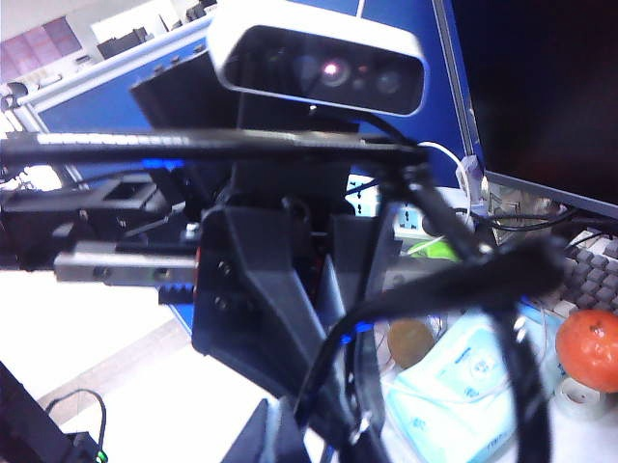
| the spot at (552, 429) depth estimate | 0.443 meters |
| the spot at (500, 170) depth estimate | 0.508 meters |
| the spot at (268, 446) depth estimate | 0.078 meters |
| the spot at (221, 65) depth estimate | 0.137 meters |
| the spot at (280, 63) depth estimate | 0.139 meters |
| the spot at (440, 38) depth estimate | 0.620 meters |
